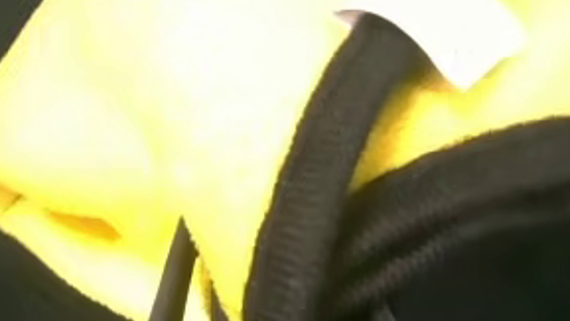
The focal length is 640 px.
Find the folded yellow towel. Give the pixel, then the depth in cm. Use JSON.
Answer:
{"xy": [227, 85], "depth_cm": 10.8}

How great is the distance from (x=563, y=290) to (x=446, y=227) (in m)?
0.15

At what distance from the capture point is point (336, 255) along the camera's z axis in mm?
95

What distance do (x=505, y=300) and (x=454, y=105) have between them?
0.481 ft

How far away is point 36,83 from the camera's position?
14.2 cm

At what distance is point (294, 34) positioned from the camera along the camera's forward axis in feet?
0.36

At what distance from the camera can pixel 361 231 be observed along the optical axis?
0.313ft

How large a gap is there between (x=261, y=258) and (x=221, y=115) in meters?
0.03

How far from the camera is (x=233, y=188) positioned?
0.332ft

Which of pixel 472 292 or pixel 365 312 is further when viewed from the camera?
pixel 472 292

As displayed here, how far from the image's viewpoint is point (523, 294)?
0.23m

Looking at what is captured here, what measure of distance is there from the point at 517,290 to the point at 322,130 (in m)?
0.16

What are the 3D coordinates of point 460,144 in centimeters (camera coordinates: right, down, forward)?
(2.5, -0.2, 9.9)

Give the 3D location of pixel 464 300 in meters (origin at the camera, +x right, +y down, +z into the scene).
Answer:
(0.061, 0.049, 0.227)

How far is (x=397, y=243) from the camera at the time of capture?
0.10 meters

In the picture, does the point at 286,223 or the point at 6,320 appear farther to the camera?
the point at 6,320

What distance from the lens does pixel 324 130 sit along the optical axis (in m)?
0.09

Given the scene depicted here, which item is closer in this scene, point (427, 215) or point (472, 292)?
point (427, 215)
